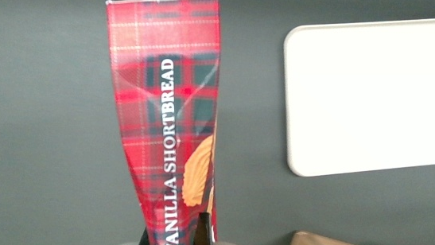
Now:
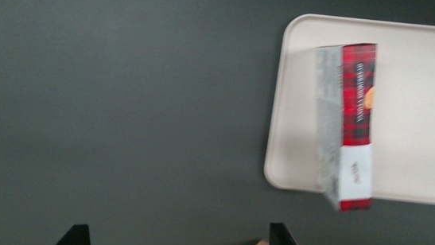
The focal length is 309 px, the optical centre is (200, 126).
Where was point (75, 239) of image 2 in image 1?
on the gripper
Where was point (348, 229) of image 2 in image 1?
[367, 200]
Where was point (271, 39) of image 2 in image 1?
[272, 51]
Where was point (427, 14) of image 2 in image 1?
[389, 11]
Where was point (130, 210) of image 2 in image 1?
hidden
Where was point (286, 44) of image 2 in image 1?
[285, 52]
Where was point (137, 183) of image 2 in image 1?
hidden
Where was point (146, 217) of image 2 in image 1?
hidden
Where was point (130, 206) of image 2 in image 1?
hidden
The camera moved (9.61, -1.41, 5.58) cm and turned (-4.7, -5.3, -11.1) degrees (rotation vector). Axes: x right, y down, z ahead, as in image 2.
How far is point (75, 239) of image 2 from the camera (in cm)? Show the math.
Same point in image 1: it moves with the camera, so can't triangulate
Depth ≈ 13.2 cm
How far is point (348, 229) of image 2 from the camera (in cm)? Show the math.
Same point in image 1: (367, 200)
Lens distortion: small
Corrected for the turn = (367, 200) rotated by (4.7, 5.3, 11.1) degrees = (386, 211)
Parallax in x = 386 - 348 = 38 px
Pixels from centre = 386 - 200 = 186 px
Depth = (focal length × move right - pixels from centre × move ahead) / parallax = (309 × 9.61 - 186 × 5.58) / 38 = (2969.49 - 1037.88) / 38 = 1931.61 / 38 = 50.8 cm
